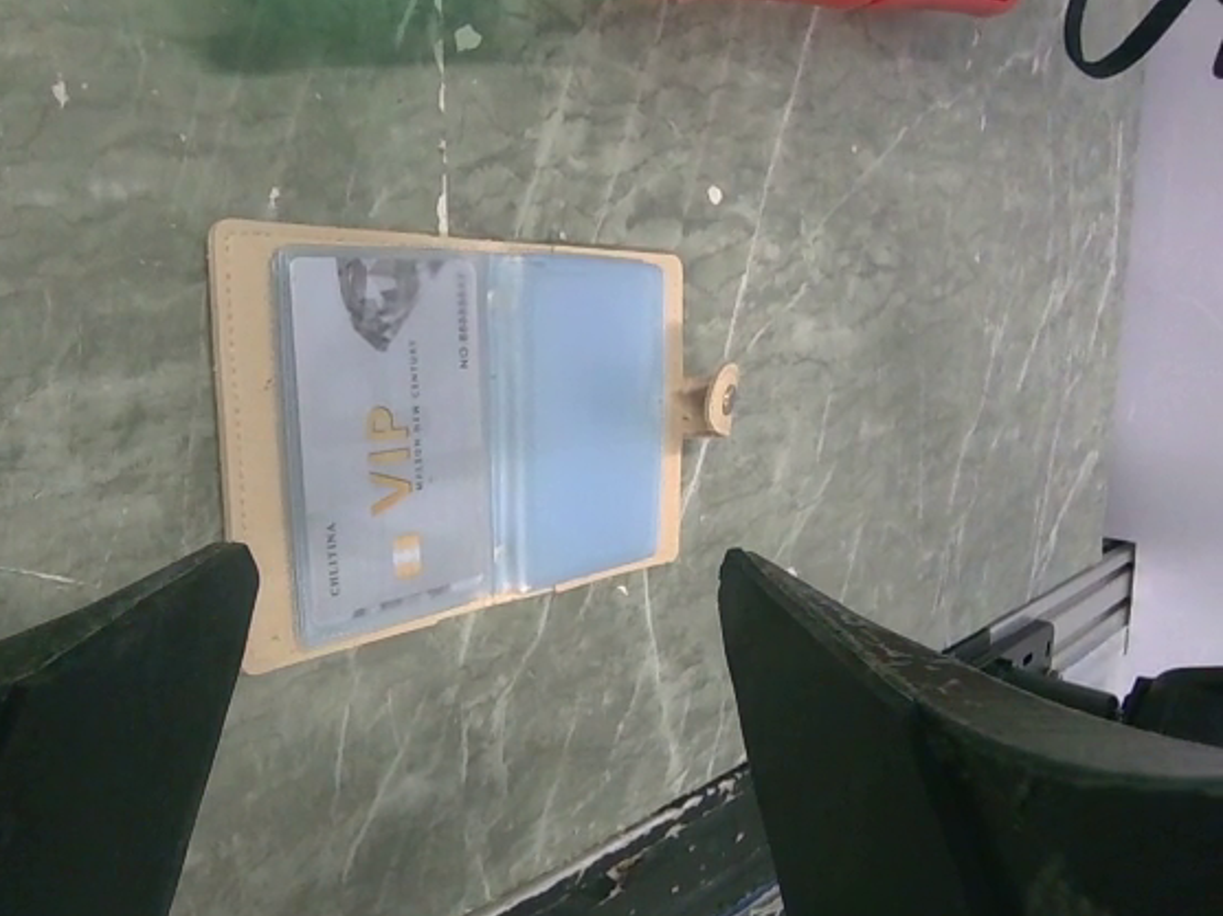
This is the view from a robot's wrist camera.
Measured from the camera, the silver-grey credit card is 22.9 centimeters away.
In the real world, the longest dimension of the silver-grey credit card is about 9.6 centimeters.
